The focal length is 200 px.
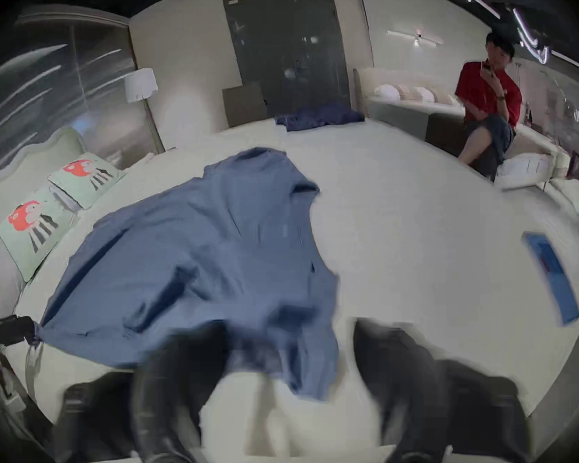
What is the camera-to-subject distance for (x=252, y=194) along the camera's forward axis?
316 millimetres

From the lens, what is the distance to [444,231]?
0.659ft

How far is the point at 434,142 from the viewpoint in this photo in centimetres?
123.2

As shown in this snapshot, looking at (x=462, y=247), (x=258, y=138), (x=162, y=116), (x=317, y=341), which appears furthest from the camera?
(x=162, y=116)

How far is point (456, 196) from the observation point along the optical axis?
25.0 cm

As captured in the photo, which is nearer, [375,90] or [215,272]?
[215,272]

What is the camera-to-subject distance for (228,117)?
1.59 metres

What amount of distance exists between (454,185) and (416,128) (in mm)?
1647

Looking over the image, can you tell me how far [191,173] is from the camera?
0.52 metres

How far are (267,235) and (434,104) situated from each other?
2.72 meters

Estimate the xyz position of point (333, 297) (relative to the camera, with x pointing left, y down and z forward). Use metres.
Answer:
(-0.039, 0.058, 0.165)

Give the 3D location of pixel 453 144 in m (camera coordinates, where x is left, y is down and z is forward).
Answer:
(-1.171, -0.639, 1.016)

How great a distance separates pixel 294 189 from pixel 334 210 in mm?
82

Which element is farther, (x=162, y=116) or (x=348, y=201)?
(x=162, y=116)

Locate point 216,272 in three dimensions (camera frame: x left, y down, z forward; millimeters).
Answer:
(80, 44, 205)

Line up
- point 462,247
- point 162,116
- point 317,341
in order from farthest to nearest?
point 162,116 > point 462,247 > point 317,341

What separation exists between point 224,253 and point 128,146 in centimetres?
245.6

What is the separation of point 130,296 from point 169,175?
1.698 feet

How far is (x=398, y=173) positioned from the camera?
323 millimetres

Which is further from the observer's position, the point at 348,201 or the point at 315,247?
the point at 348,201

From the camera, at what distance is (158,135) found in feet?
7.14

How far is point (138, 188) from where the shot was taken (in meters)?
0.58

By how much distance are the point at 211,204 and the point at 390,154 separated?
393 millimetres
